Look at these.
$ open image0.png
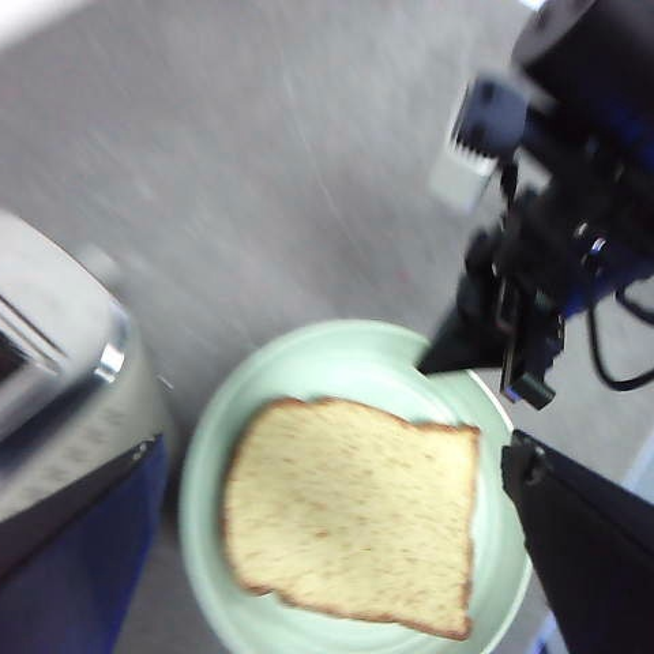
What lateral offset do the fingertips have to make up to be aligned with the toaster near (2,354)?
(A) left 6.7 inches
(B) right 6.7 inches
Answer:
A
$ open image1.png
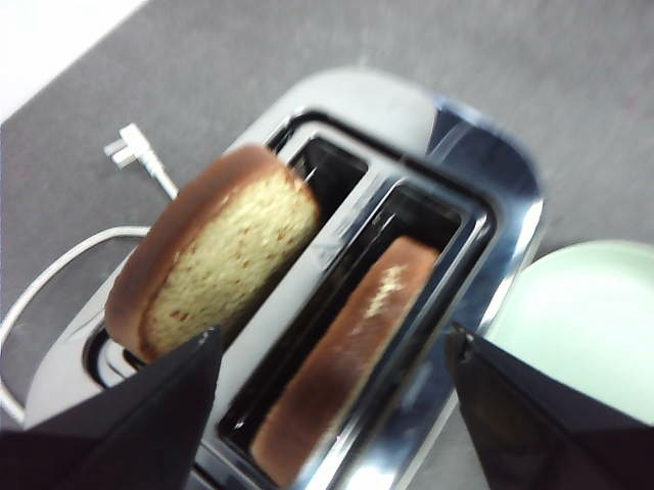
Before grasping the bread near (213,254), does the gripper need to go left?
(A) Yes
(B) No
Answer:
A
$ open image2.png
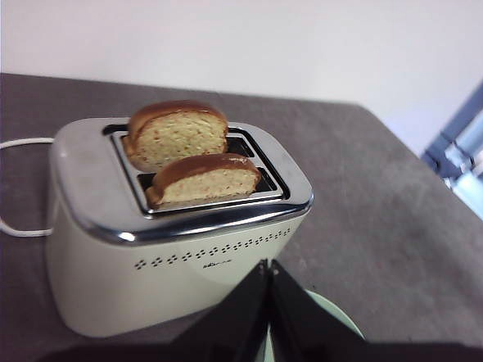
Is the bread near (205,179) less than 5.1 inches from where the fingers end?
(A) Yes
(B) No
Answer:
B
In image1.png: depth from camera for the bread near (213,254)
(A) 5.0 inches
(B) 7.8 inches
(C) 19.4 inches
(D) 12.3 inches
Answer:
B
